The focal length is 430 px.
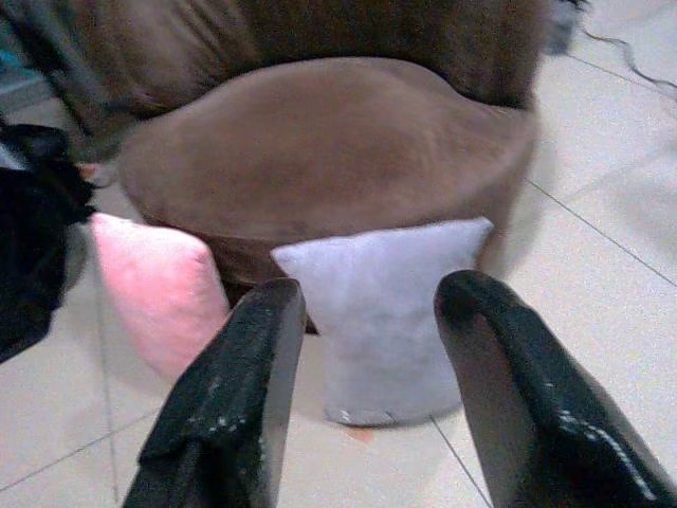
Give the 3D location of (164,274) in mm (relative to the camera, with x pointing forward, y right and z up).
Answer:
(647, -265, -30)

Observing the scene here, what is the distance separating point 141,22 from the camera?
0.84 meters

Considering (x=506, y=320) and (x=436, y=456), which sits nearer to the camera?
(x=506, y=320)

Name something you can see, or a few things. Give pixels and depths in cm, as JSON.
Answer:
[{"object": "grey pillow", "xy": [383, 303], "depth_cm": 55.1}]

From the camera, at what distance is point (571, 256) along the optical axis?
0.95 meters

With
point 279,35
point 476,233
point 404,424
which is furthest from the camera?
point 279,35

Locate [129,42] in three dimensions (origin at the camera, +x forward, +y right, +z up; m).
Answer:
(0.845, -0.416, 0.412)

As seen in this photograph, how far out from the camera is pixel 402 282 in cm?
54.6

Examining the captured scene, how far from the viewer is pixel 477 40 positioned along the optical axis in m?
0.69

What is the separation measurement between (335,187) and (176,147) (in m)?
0.34

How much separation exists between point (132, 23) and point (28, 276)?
2.094 ft

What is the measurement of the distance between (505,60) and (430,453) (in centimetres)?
65.5

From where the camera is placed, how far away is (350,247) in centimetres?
56.2

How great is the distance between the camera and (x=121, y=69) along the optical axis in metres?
0.85

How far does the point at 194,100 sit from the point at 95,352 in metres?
0.62

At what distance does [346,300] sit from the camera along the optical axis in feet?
1.83

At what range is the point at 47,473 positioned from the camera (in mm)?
842

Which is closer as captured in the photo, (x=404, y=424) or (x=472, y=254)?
(x=472, y=254)
